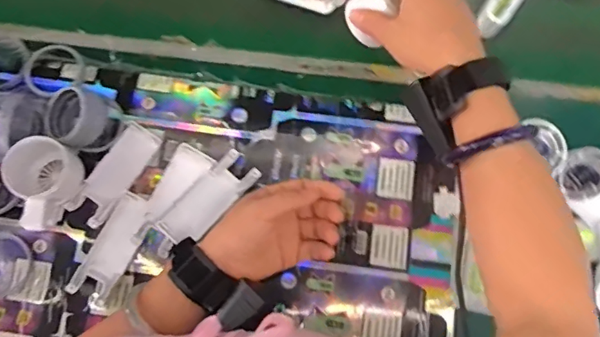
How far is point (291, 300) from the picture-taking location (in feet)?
1.617

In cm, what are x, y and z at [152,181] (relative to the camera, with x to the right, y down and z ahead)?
(-14.7, 1.3, 51.6)

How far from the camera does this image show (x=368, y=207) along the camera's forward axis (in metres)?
0.512

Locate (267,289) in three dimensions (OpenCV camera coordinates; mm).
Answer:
(-31, 116, 496)

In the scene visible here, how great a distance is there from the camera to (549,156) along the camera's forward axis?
18.81 inches

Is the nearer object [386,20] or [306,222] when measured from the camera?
[386,20]

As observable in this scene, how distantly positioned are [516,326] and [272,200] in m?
0.217

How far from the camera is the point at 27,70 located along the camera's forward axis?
53.7 cm

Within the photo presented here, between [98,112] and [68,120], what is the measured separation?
4.0 cm

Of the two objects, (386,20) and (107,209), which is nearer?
(386,20)

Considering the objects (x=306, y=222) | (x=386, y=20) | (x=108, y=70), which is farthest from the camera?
(x=108, y=70)

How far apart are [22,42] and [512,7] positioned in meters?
0.518

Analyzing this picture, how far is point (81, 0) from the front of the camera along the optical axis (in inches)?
29.10

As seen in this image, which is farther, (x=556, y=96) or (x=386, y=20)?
(x=556, y=96)

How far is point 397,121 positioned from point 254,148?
0.489 feet

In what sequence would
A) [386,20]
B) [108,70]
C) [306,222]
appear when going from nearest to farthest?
[386,20] → [306,222] → [108,70]

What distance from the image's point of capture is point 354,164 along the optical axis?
0.525m

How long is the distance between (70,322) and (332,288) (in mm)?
250

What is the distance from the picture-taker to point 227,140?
1.744ft

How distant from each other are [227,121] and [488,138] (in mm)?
266

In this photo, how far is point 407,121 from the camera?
528 millimetres

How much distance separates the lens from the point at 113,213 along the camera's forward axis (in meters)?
0.501

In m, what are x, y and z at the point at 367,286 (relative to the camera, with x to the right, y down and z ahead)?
(0.064, 0.111, 0.490)
